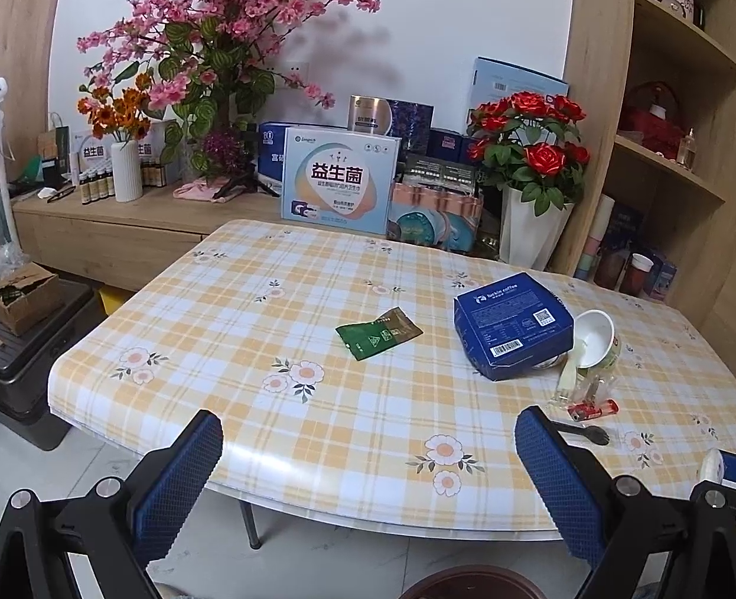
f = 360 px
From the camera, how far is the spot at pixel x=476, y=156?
30.8 inches
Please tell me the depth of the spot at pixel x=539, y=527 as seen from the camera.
10.5 inches
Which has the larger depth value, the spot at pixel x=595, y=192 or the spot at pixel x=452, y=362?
the spot at pixel x=595, y=192
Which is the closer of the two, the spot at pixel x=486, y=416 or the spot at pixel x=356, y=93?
the spot at pixel x=486, y=416
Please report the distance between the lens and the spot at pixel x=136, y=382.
13.4 inches
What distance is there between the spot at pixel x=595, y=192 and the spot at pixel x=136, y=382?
34.8 inches
